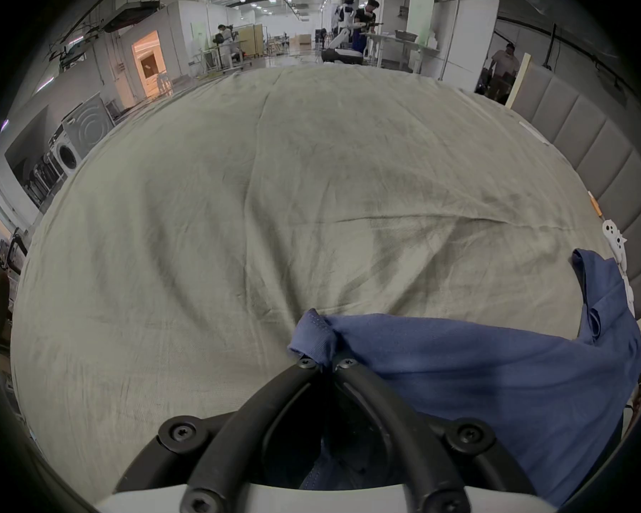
The camera sees pixel [181, 193] at a depth of 148 mm.
Of pixel [176, 170] and pixel [258, 122], the camera is farther from pixel [258, 122].
The camera sees pixel [435, 182] at a depth of 151 mm.
In camera coordinates, pixel [290, 167] has a depth of 155 mm.
The camera sees pixel [313, 155] at a depth of 163 mm.
The camera is separated from pixel [393, 168] by 156 mm.
